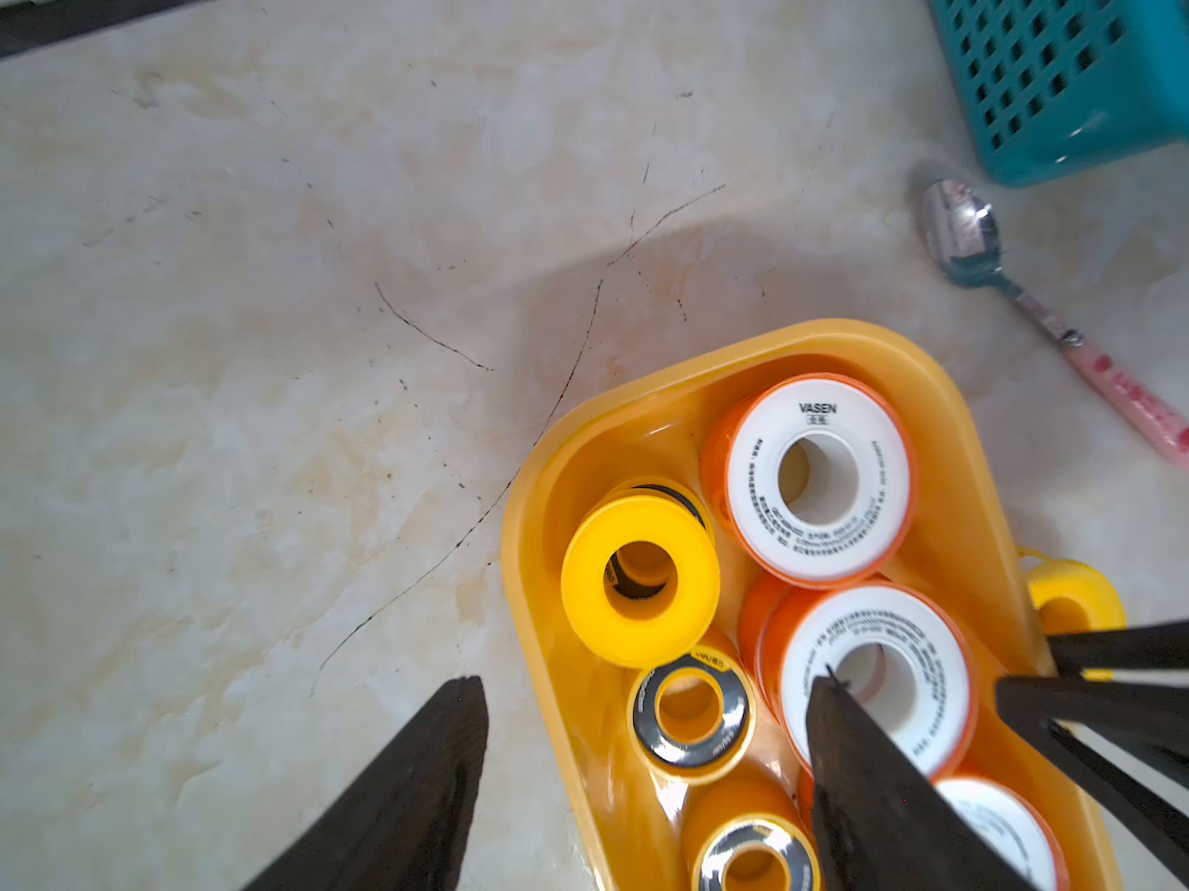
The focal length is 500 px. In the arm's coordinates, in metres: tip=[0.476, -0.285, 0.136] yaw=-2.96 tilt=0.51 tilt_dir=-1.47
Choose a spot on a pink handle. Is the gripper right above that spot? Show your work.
Pink handle: at (1117, 387)
Where the gripper would land: (623, 587)
Error right in the image ≈ 0.222 m
Error up in the image ≈ 0.072 m
Image right, in the arm's axes = (cos(yaw), sin(yaw)) = (cos(-2.96), sin(-2.96)) = (-0.984, -0.181)
Image up, in the arm's axes = (-sin(yaw), cos(yaw)) = (0.181, -0.984)
Move = error right × image right + error up × image up = 0.222 × (-0.984, -0.181) + 0.072 × (0.181, -0.984) = (-0.205, -0.111) m
Goal = tip + move = (0.476, -0.285) + (-0.205, -0.111) = (0.271, -0.396) m
Length of the move = √((-0.205)² + (-0.111)²) = 0.233 m
Lined up (within 0.02 m)? 0.233 ≥ 0.02, so no
